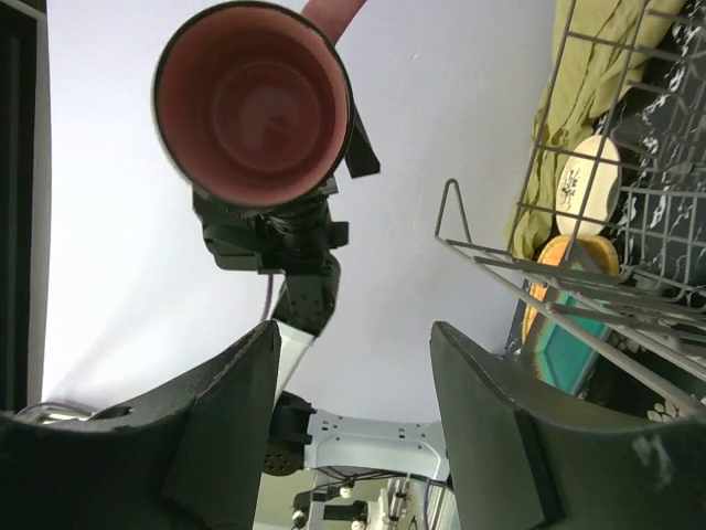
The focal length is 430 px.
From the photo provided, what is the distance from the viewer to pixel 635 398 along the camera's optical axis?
0.446 metres

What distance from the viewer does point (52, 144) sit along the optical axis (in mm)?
795

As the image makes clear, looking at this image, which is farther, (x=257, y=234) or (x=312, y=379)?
(x=312, y=379)

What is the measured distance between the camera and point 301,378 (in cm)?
92.6

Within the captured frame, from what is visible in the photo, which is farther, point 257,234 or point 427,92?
point 427,92

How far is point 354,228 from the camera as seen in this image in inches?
33.15

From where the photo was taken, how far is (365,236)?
84.7 cm

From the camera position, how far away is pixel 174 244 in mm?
846

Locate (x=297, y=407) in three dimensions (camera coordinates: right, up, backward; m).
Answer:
(-0.083, -0.190, -0.593)

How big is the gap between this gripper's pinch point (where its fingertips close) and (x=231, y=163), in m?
0.120

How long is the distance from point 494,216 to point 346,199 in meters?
0.289

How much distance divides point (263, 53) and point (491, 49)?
2.263 feet

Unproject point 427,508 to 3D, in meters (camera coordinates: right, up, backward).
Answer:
(0.179, -0.611, -1.098)

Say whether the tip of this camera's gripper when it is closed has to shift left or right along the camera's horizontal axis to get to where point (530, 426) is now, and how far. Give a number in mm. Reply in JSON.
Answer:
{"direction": "right", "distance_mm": 27}

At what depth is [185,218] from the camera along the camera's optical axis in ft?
2.731

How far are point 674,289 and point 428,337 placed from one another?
521 millimetres

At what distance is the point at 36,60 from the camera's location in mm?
1960

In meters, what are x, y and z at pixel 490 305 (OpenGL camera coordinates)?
(0.272, -0.073, -0.885)

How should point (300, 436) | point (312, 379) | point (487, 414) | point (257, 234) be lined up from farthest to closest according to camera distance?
point (312, 379) > point (300, 436) > point (257, 234) > point (487, 414)

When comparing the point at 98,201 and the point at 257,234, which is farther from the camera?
the point at 98,201

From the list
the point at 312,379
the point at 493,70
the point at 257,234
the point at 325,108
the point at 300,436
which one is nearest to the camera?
the point at 325,108

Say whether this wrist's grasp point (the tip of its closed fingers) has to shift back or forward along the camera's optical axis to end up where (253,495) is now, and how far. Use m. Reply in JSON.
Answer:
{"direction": "back", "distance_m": 0.038}

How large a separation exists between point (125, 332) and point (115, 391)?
5.61 inches

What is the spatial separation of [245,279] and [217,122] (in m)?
0.670

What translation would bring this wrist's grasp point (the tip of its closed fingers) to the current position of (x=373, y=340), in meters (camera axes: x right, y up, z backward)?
(0.035, -0.128, -0.753)

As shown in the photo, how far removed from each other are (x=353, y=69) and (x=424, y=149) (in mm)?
192

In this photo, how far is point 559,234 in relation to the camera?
69.4cm
